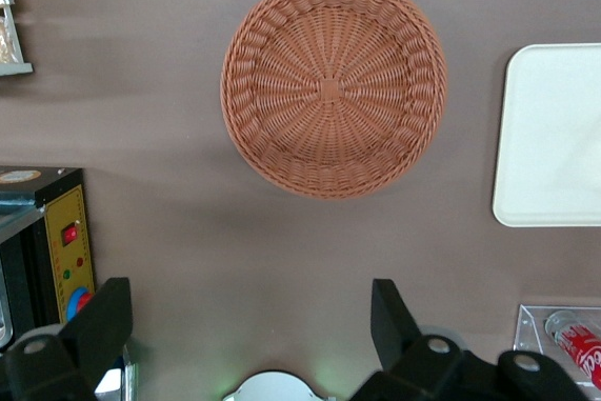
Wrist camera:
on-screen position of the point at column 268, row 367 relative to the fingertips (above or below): Below.
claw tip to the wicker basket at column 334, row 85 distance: 438 mm.
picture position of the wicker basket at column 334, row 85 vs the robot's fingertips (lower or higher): Higher.
